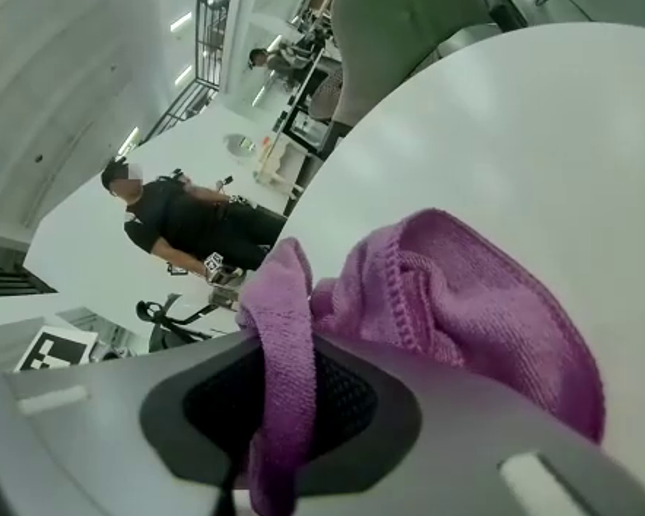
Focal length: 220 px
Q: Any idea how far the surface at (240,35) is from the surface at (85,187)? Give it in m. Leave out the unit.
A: 4.04
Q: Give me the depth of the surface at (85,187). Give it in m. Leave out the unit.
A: 2.01
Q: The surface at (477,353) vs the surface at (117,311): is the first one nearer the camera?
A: yes
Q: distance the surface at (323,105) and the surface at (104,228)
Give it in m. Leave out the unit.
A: 3.17
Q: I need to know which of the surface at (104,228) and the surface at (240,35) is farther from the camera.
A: surface at (240,35)
